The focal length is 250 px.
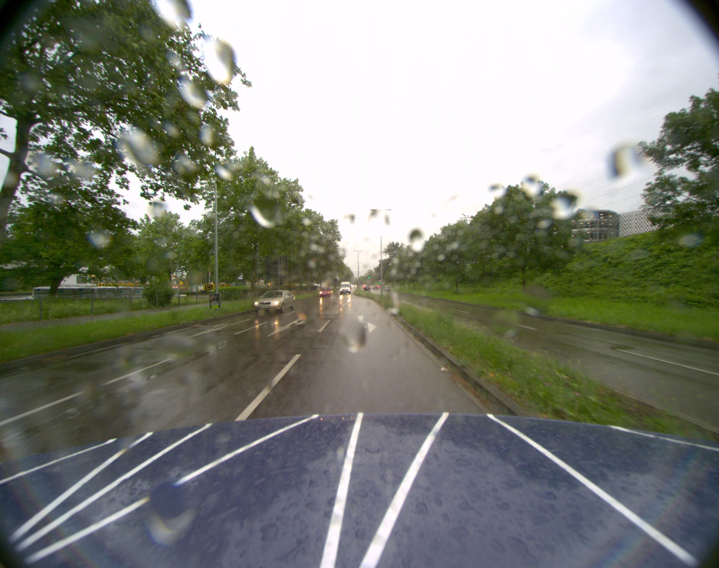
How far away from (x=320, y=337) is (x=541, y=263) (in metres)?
18.7

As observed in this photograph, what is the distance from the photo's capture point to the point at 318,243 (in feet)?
136

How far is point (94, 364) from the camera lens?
23.4 feet

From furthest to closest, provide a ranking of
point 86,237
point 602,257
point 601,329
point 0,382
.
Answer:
point 602,257 > point 601,329 > point 86,237 > point 0,382

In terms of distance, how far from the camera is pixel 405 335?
27.6ft

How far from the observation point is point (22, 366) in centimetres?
555

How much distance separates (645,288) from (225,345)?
24910 mm

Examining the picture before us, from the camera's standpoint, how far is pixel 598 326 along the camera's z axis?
34.4 ft

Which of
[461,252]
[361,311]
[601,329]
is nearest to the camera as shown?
[601,329]

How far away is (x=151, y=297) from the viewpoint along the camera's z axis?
21569 millimetres

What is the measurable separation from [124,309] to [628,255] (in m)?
39.9

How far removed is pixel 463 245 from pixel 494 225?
14320 mm

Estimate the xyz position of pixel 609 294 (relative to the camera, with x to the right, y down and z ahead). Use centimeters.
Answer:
(1629, 49, 1653)

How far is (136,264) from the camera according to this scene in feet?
84.3

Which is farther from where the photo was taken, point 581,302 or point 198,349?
point 581,302

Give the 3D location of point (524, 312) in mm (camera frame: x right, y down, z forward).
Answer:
(9824, 1523, 15144)

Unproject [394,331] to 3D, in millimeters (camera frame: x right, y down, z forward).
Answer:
(1209, 1610, 9116)

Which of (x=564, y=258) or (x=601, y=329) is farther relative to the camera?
(x=564, y=258)

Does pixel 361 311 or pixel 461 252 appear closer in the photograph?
pixel 361 311

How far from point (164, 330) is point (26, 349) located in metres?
3.29

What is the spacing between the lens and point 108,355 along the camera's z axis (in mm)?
7625

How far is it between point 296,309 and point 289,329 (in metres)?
8.44

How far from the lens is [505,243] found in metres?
19.8
